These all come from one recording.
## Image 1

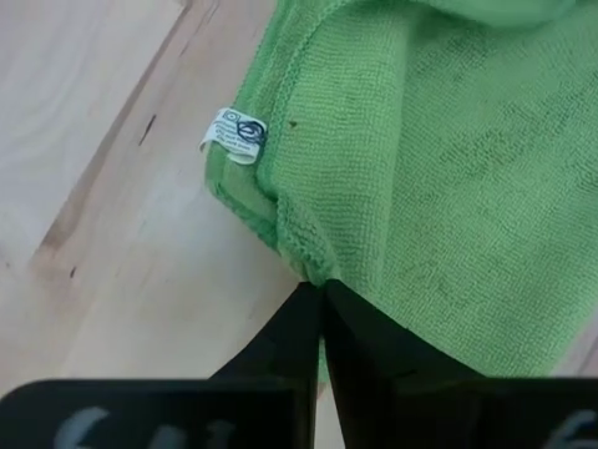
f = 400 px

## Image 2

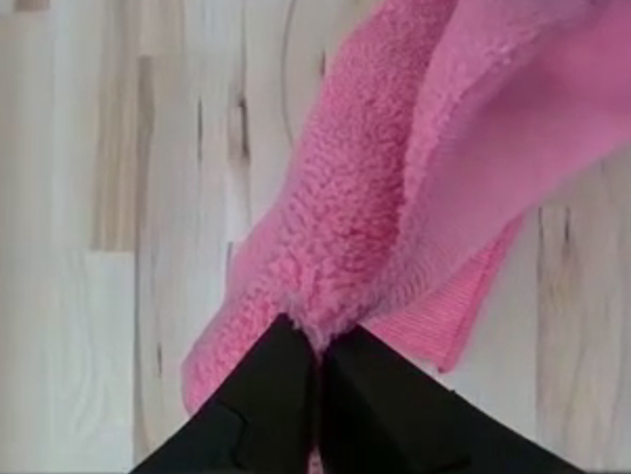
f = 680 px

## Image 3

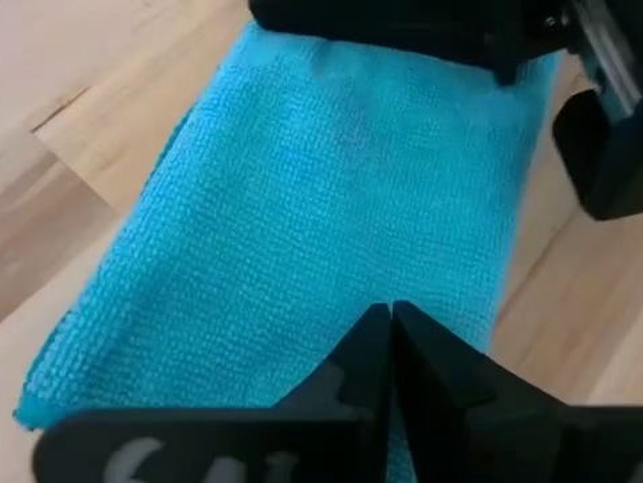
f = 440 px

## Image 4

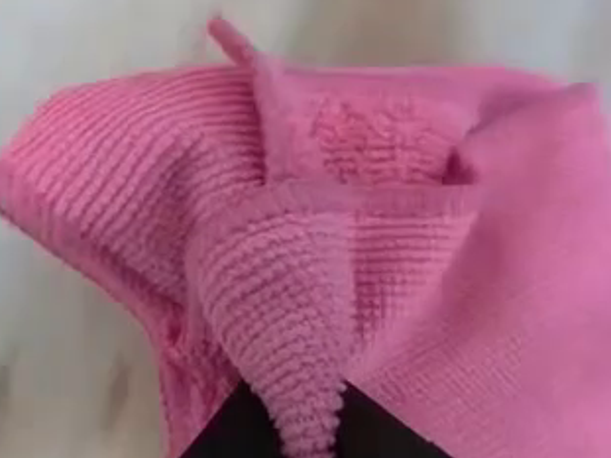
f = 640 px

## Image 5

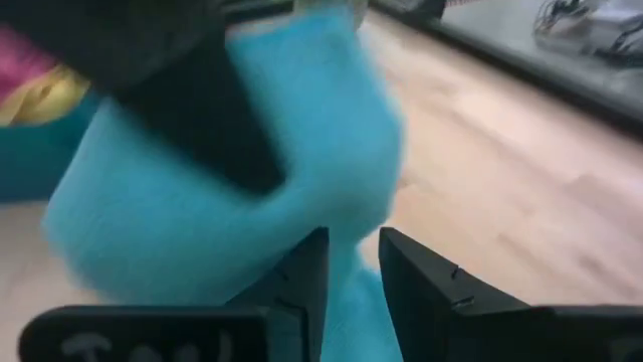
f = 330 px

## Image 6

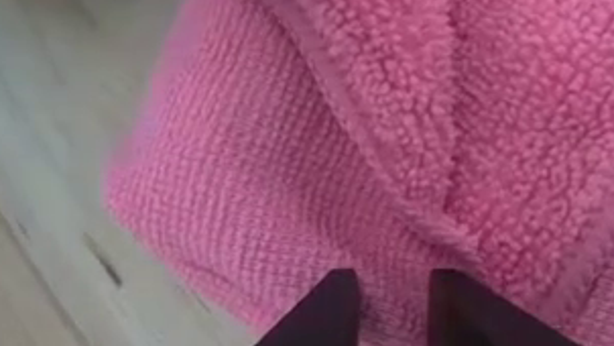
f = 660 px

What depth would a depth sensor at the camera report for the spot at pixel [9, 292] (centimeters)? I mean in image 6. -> ~16.8 cm
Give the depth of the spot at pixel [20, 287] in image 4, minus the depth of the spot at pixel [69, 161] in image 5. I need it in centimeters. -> -7.3 cm
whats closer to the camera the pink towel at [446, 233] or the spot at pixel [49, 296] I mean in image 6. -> The pink towel at [446, 233]
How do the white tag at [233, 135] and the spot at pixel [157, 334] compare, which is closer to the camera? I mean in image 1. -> The white tag at [233, 135]
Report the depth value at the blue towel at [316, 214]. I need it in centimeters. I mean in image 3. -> ~12.2 cm
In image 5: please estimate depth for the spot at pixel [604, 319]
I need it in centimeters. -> ~3.5 cm
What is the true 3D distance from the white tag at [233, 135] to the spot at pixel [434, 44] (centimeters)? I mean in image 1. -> ~9.6 cm
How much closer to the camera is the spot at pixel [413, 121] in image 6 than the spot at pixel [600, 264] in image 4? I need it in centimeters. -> 4.1 cm
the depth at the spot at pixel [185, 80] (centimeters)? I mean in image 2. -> ~30.7 cm
